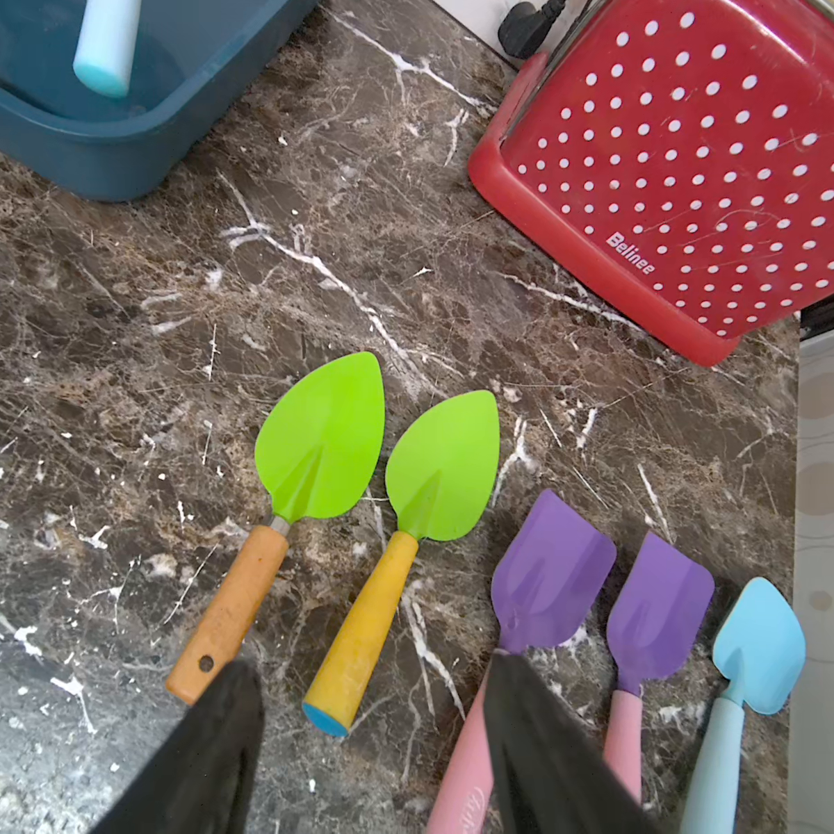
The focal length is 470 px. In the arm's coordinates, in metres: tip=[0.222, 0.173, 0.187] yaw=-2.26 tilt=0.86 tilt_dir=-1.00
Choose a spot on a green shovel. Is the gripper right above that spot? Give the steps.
Green shovel: at (442, 470)
Where the gripper would land: (266, 625)
Offset right in the picture ≈ 0.107 m
Offset up in the picture ≈ 0.088 m
Picture right, in the arm's axes = (cos(yaw), sin(yaw)) = (cos(-2.26), sin(-2.26)) = (-0.636, -0.772)
Picture up, in the arm's axes = (-sin(yaw), cos(yaw)) = (0.772, -0.636)
Move = offset right * picture right + offset up * picture up = 0.107 * (-0.636, -0.772) + 0.088 * (0.772, -0.636) = (0.000, -0.139) m
Target = tip + move = (0.222, 0.173) + (0.000, -0.139) = (0.222, 0.034) m
Length of the move = sqrt(0.000^2 + (-0.139)^2) = 0.139 m
Lined up (within 0.02 m)? 0.139 >= 0.02, so no
